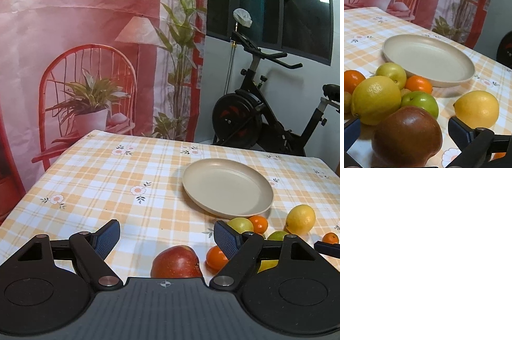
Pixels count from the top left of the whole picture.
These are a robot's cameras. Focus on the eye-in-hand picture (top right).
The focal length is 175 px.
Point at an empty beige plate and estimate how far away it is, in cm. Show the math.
Location: (428, 60)
Opposite edges: (384, 41), (471, 77)
Apparent size = √((471 − 384)² + (77 − 41)²) = 94 px
Actual size ≈ 19.3 cm
Distance = focal length × actual size ÷ apparent size = 175 × 19.3 ÷ 94 = 35.9 cm
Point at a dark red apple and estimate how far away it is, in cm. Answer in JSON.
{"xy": [408, 136], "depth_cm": 11.8}
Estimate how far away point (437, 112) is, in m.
0.203
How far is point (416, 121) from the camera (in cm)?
12.5
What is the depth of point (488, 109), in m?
0.202
